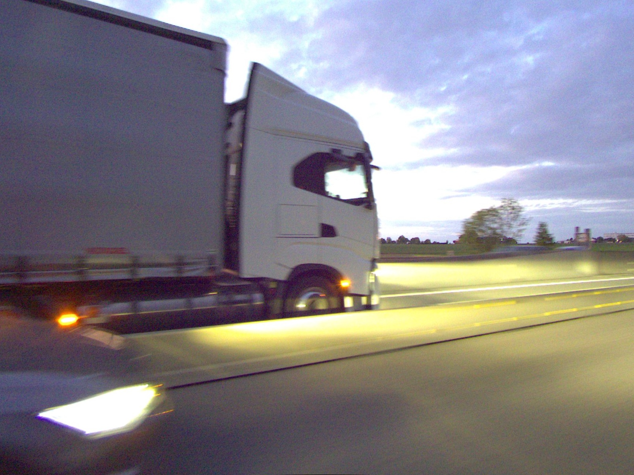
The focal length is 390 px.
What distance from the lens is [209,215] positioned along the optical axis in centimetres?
517

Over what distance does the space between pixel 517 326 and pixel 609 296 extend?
133 inches

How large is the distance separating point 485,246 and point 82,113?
5112cm

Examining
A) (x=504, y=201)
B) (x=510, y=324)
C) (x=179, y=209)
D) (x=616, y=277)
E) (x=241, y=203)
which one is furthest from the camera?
(x=504, y=201)

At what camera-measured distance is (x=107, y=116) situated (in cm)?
455

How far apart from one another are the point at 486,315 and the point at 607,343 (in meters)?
1.74

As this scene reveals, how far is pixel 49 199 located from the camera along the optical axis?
4.26 metres

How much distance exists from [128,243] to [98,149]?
1.07 metres

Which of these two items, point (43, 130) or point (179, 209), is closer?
point (43, 130)

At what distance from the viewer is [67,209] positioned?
14.8 ft

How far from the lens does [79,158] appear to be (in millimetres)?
4422

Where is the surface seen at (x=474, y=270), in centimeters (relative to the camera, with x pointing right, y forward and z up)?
(557, 1368, -112)

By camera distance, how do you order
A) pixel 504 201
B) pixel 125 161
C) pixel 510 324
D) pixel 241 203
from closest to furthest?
pixel 125 161, pixel 241 203, pixel 510 324, pixel 504 201

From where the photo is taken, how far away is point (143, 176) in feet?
15.7

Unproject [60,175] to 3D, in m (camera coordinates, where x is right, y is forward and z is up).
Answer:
(-2.82, 4.37, 0.66)

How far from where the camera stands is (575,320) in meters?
7.55

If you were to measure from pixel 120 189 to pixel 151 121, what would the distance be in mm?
893

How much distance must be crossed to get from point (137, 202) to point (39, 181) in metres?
0.97

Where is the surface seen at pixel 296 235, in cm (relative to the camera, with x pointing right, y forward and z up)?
(-30, 571, 2)

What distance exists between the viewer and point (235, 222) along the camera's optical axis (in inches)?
210

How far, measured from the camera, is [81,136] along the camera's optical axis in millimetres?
4338

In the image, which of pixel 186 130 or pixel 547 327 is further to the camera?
pixel 547 327

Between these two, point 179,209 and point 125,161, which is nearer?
point 125,161
